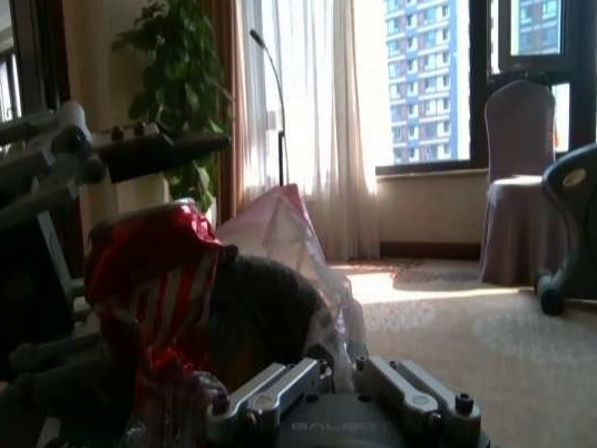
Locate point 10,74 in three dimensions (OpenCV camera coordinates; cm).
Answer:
(-456.5, -178.0, 590.5)

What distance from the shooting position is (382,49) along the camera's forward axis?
286.3 cm

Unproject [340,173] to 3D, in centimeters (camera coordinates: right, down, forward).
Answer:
(32.7, -29.7, 284.8)

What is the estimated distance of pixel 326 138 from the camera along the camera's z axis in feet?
9.602

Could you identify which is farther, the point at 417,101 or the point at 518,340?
the point at 417,101

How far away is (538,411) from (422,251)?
5.965 feet

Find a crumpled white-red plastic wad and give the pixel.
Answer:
(163, 284)

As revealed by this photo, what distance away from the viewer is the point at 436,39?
8.767 ft

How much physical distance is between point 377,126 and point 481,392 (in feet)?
6.930

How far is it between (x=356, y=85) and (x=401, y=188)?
680mm

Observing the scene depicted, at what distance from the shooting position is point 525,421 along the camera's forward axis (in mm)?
865

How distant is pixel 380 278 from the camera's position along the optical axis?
2.231m

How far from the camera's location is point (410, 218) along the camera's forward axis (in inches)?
106.37

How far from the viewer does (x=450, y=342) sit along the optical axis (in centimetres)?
130.2

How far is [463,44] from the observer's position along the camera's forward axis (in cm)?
258.2

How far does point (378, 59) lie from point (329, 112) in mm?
492

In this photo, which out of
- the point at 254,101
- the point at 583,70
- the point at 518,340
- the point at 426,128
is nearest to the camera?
the point at 518,340
